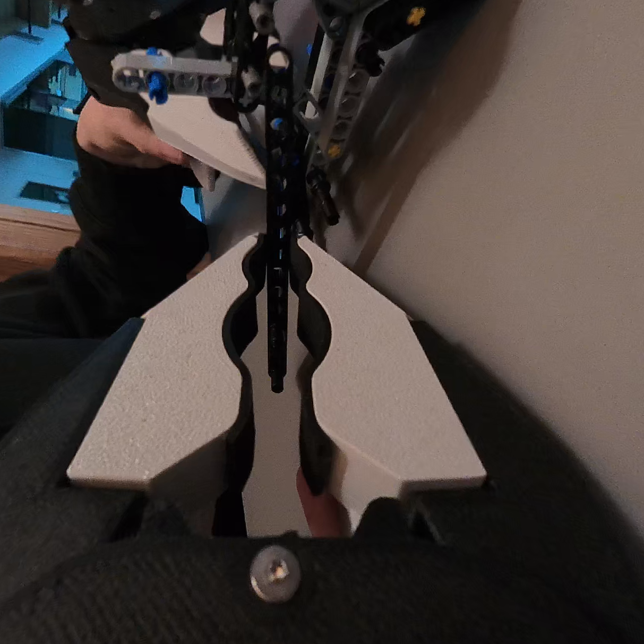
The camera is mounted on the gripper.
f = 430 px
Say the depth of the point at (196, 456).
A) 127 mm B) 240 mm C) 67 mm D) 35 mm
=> C)
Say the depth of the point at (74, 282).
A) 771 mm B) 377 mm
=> B)
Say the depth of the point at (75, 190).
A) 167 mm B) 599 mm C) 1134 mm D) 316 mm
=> D)
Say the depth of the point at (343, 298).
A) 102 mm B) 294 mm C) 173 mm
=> A)
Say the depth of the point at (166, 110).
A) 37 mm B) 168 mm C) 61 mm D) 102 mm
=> B)
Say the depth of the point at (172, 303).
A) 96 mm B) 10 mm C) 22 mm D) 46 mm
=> A)
